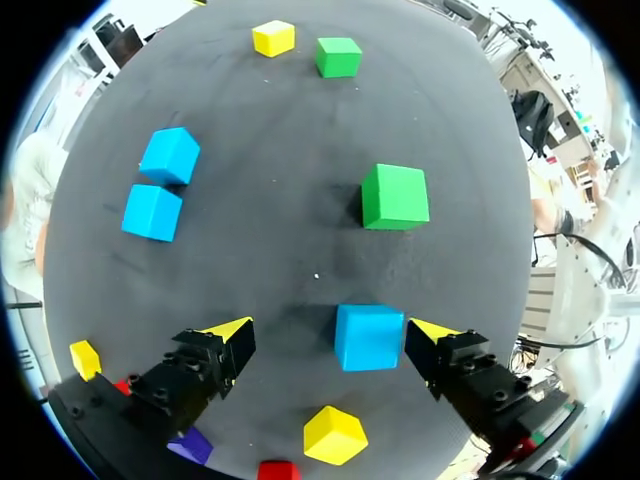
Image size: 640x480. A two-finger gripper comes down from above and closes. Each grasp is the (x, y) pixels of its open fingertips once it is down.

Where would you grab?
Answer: [[327, 180], [438, 230]]

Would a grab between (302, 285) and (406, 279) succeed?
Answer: No

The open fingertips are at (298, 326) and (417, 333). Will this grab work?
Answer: Yes

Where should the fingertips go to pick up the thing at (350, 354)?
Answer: [[317, 330], [403, 327]]

